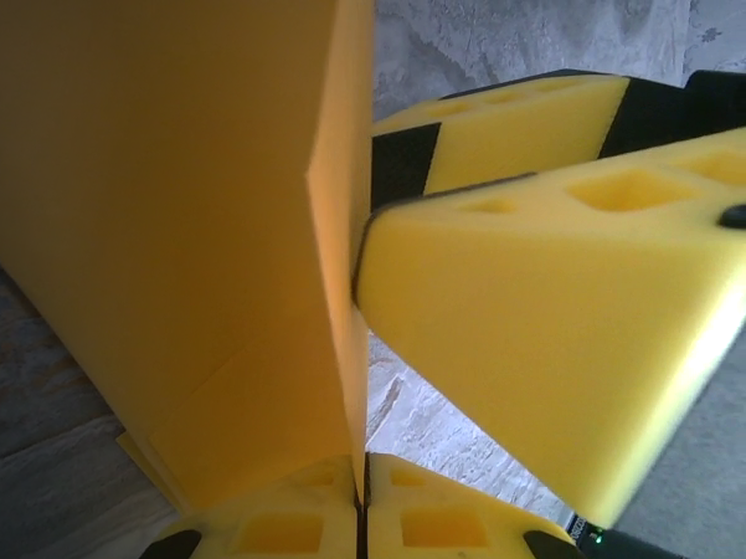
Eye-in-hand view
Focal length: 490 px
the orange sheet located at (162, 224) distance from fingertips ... 5.9 cm.
